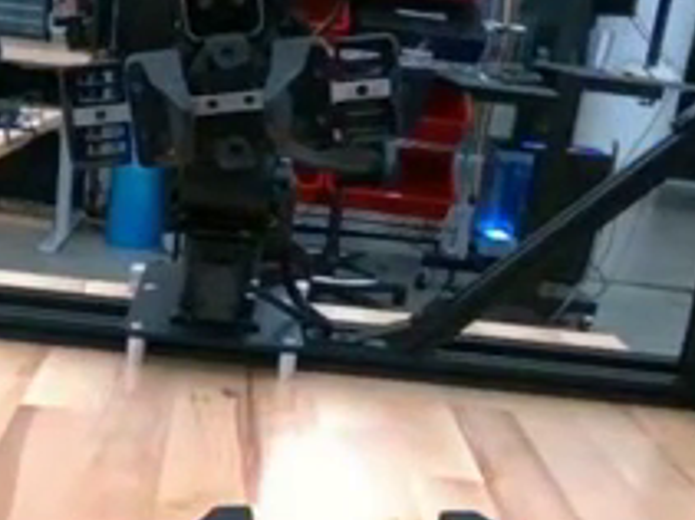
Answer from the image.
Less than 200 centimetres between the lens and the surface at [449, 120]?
No.

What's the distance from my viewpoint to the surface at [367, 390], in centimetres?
73.6 centimetres.

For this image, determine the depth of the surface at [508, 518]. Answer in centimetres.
57.2 centimetres.

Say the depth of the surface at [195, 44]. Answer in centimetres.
59.2 centimetres.

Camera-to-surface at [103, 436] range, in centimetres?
59.7 centimetres.

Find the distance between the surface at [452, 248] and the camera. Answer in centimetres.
431.7 centimetres.

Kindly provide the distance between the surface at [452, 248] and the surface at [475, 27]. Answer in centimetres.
85.6 centimetres.

